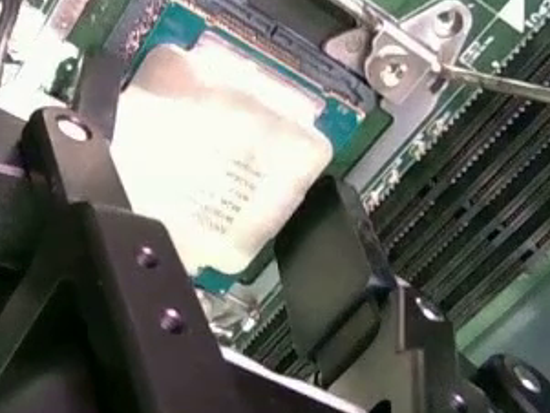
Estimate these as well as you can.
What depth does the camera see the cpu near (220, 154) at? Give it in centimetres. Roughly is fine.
15 cm
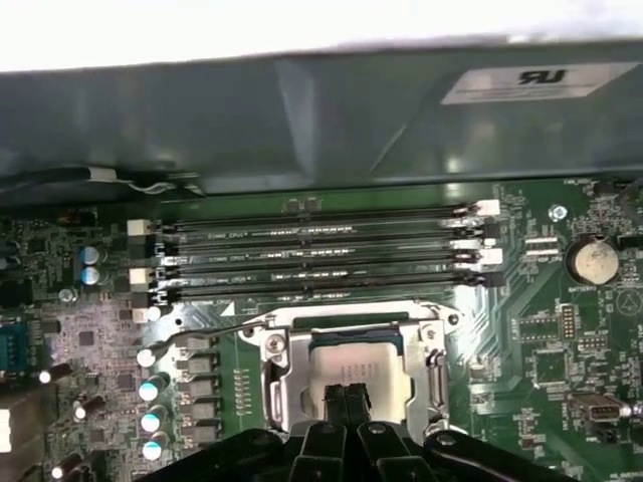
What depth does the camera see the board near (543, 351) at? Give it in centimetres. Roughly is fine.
19 cm
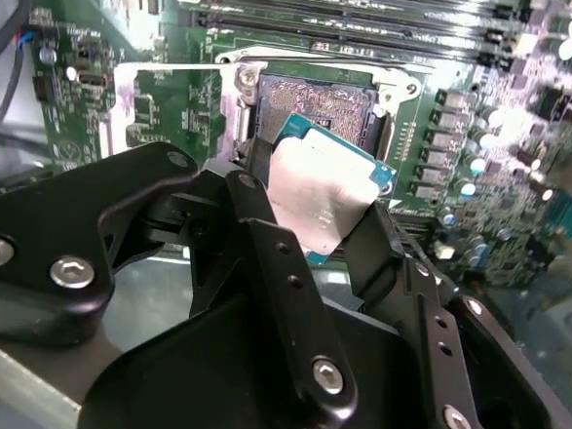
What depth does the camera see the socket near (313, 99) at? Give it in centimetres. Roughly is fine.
20 cm
